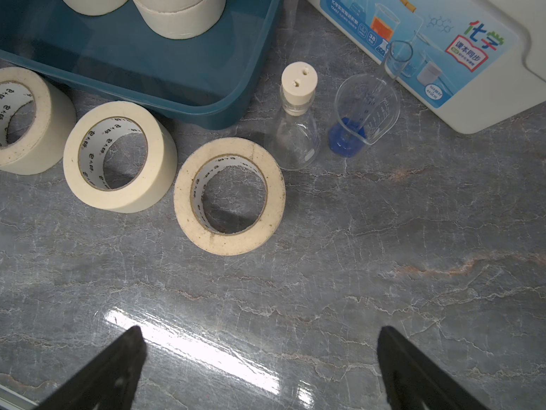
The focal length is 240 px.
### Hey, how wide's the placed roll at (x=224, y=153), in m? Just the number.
0.117

